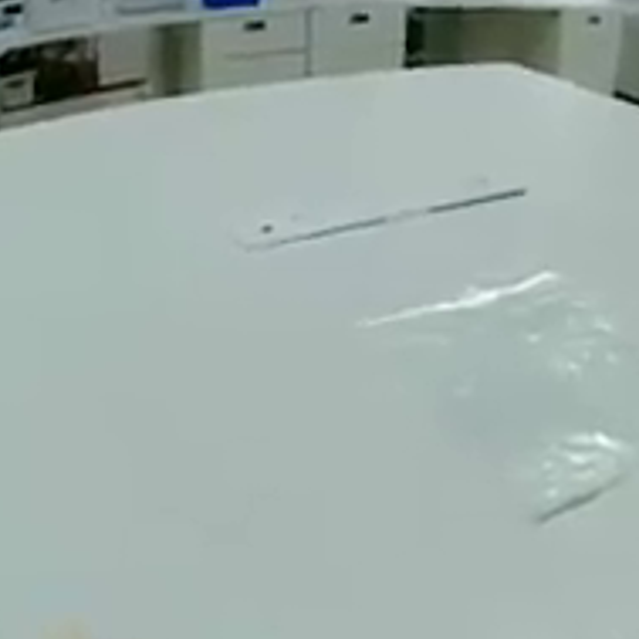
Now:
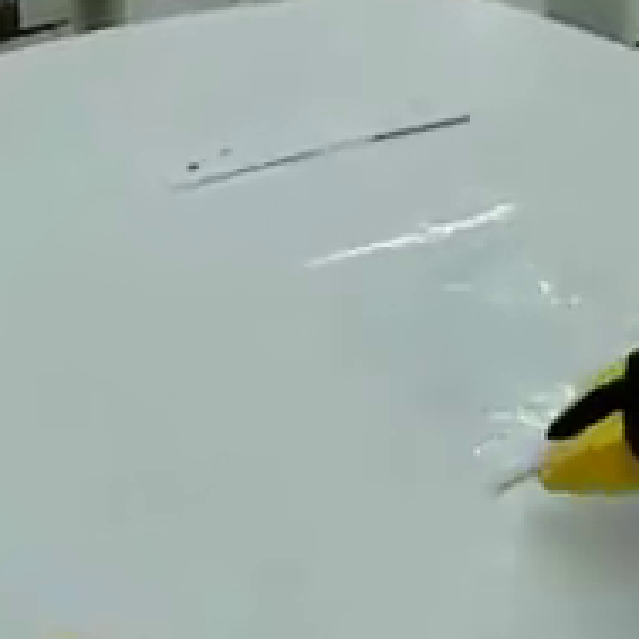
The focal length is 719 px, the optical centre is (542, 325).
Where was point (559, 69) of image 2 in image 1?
[614, 145]
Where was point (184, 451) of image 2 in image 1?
[248, 474]
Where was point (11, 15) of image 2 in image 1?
[90, 71]
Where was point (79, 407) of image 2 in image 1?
[156, 432]
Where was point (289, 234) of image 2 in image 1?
[352, 294]
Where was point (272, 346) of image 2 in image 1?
[331, 390]
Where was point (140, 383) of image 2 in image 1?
[212, 416]
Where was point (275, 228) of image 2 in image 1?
[340, 288]
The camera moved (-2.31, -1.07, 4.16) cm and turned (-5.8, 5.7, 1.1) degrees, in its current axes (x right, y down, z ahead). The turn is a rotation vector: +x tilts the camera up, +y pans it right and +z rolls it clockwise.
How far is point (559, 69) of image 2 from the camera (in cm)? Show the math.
In image 1: (614, 145)
Lens distortion: too large to triangulate
Depth ~ 87.0 cm
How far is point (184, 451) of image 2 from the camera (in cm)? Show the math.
In image 1: (248, 474)
Lens distortion: too large to triangulate
Depth ~ 29.0 cm
